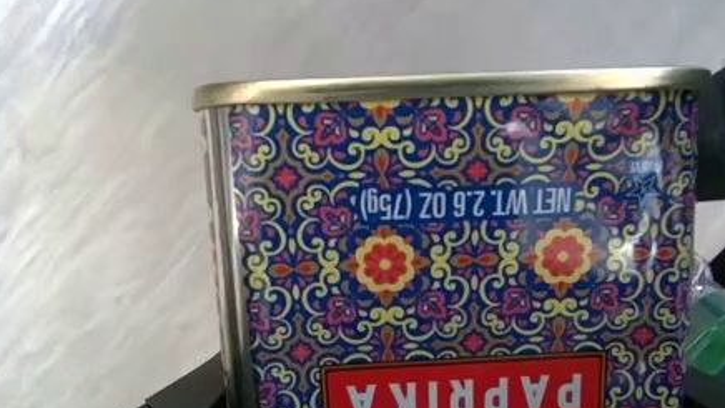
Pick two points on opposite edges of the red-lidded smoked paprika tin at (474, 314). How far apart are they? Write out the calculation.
Physical size ≈ 6.7 cm
Edge pixels: (220, 314), (689, 314)
Size in the image = 689 - 220 = 469 px
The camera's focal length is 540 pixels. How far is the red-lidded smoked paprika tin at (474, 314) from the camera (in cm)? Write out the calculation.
Distance from the camera = focal length · physical size / size in the image = 540 · 6.7 / 469 = 7.7 cm
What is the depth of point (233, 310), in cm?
7.6
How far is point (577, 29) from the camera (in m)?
0.268
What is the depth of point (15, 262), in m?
0.196
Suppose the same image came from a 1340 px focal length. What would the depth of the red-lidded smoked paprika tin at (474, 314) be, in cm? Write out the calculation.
Distance from the camera = focal length · physical size / size in the image = 1340 · 6.7 / 469 = 19.1 cm
